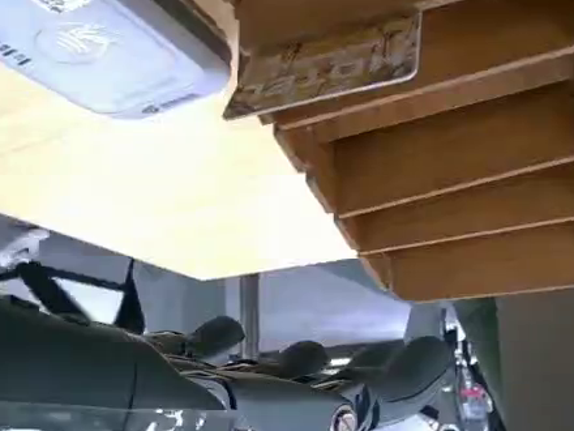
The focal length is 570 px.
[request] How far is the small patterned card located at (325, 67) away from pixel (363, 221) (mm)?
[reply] That's roughly 108 mm.
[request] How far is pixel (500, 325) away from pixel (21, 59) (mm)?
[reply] That's roughly 315 mm.
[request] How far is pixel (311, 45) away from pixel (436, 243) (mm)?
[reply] That's roughly 126 mm.
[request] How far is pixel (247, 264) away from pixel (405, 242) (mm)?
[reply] That's roughly 509 mm.
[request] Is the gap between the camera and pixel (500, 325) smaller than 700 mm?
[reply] Yes.
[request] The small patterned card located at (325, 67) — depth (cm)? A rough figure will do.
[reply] I'd estimate 15 cm.
